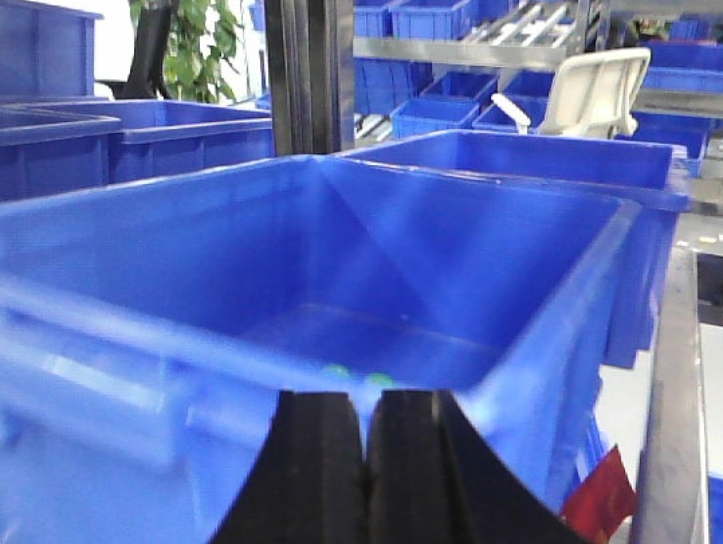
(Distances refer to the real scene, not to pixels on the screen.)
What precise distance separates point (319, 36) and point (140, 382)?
2.409 ft

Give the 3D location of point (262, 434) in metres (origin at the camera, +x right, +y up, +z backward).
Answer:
(-0.034, -0.055, -0.225)

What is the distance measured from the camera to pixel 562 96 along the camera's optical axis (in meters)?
2.011

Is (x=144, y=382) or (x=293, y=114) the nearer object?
(x=144, y=382)

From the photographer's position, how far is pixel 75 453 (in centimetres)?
27.9

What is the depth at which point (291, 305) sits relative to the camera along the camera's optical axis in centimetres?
66.9

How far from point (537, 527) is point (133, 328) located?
186mm

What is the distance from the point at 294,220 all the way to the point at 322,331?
0.110m

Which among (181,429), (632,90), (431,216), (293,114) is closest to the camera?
(181,429)

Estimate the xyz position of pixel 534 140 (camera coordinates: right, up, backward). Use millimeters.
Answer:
(260, 197, -983)

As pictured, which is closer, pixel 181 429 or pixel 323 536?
pixel 323 536

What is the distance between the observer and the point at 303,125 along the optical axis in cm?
92.4

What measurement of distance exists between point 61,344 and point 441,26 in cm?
274.1

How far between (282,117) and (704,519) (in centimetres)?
71.3

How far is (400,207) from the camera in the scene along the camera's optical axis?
619mm

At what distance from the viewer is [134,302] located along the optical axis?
476 millimetres

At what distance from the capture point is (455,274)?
2.002 ft

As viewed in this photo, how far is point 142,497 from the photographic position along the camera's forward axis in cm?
27.0

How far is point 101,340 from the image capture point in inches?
10.29

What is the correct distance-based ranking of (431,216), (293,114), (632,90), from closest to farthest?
(431,216) < (293,114) < (632,90)

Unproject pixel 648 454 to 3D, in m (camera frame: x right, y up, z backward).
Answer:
(0.188, -0.120, -0.436)

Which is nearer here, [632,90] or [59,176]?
[59,176]

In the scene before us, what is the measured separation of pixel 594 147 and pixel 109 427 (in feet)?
2.800
